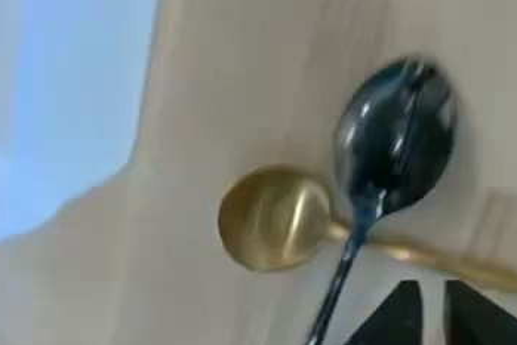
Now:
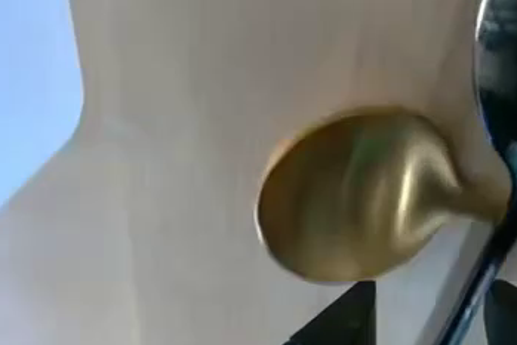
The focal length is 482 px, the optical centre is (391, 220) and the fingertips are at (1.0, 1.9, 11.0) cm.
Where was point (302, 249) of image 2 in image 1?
[243, 249]
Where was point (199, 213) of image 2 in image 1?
[179, 222]
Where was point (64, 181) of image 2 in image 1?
[103, 198]
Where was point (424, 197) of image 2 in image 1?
[312, 223]
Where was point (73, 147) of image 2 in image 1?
[117, 176]
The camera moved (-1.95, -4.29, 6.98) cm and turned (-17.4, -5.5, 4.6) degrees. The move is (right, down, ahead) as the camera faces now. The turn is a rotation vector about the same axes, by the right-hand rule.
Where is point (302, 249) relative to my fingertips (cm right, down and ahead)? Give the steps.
In image 1: (243, 249)
Lens distortion: small
Corrected for the turn = (243, 249) rotated by (17.4, 5.5, -4.6) degrees = (286, 112)
Disparity in y = 112 - 249 = -137 px
Pixels from centre = 112 - 220 = -108 px
Depth = (focal length · move down - pixels from centre · move ahead) / disparity = (482 · (-4.29) - (-108) · 6.98) / (-137) = (-2067.78 - (-753.84)) / (-137) = -1313.94 / (-137) = 9.6 cm
Right of the camera = (x - centre x) · depth / focal length = (302 - 391) · 9.6 / 482 = -1.8 cm
Down from the camera = (y - centre y) · depth / focal length = (249 - 220) · 9.6 / 482 = 0.6 cm
From the fingertips = (right, down, depth) - fingertips = (-1.8, 0.6, 9.6) - (1.0, 1.9, 11.0) = (-2.8, -1.3, -1.4) cm
Between the fingers? maybe
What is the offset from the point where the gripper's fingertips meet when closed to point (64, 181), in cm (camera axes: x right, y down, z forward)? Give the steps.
In image 1: (103, 198)
Lens distortion: small
Corrected for the turn = (103, 198) rotated by (17.4, 5.5, -4.6) degrees = (143, 72)
Disparity in y = 72 - 181 = -109 px
Pixels from centre = 72 - 220 = -148 px
Depth = (focal length · move down - pixels from centre · move ahead) / disparity = (482 · (-4.29) - (-148) · 6.98) / (-109) = (-2067.78 - (-1033.04)) / (-109) = -1034.74 / (-109) = 9.5 cm
Right of the camera = (x - centre x) · depth / focal length = (64 - 391) · 9.5 / 482 = -6.4 cm
Down from the camera = (y - centre y) · depth / focal length = (181 - 220) · 9.5 / 482 = -0.8 cm
From the fingertips = (right, down, depth) - fingertips = (-6.4, -0.8, 9.5) - (1.0, 1.9, 11.0) = (-7.4, -2.7, -1.5) cm
Between the fingers? no
